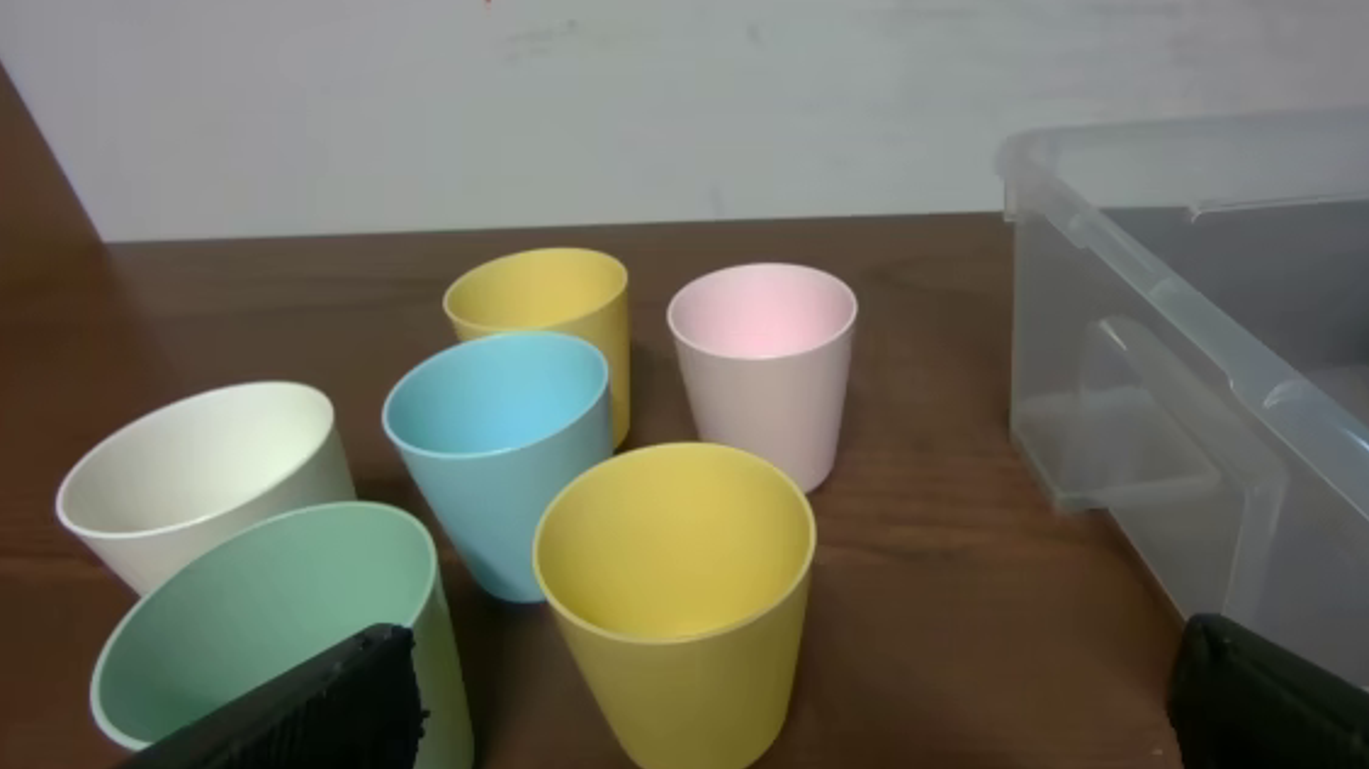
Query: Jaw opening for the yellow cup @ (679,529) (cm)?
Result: Somewhere near 6.8 centimetres.
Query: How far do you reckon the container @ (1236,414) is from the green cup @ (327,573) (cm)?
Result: I get 25.3 centimetres.
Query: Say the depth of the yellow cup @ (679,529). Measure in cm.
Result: Looks like 25.2 centimetres.
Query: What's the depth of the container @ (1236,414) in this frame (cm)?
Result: That's 18.9 centimetres.
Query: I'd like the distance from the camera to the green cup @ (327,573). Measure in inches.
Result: Close to 9.2 inches.
